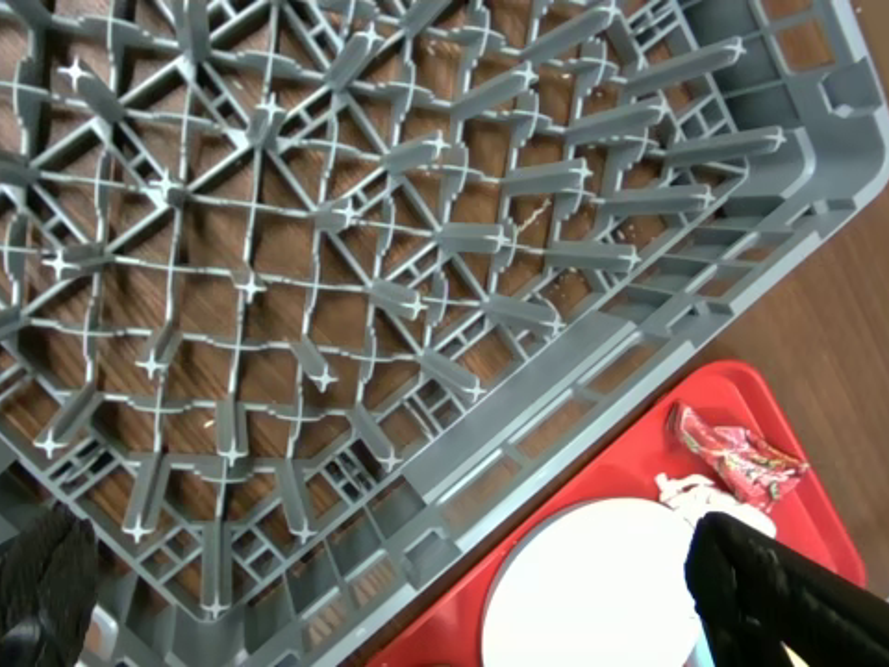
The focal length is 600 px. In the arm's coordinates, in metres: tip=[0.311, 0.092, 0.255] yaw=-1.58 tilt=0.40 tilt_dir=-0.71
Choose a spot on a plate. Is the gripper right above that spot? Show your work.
Plate: at (595, 593)
Going straight down, the gripper lands at: (269, 325)
Offset right in the picture ≈ 0.230 m
Offset up in the picture ≈ -0.207 m
Picture right, in the arm's axes = (cos(yaw), sin(yaw)) = (cos(-1.58), sin(-1.58)) = (-0.009, -1.000)
Picture up, in the arm's axes = (-sin(yaw), cos(yaw)) = (1.000, -0.009)
Move = offset right × picture right + offset up × picture up = 0.230 × (-0.009, -1.000) + (-0.207) × (1.000, -0.009) = (-0.209, -0.228) m
Target = tip + move = (0.311, 0.092) + (-0.209, -0.228) = (0.102, -0.136) m
Distance to move = √((-0.209)² + (-0.228)²) = 0.309 m
Lined up (within 0.02 m)? 0.309 ≥ 0.02, so no
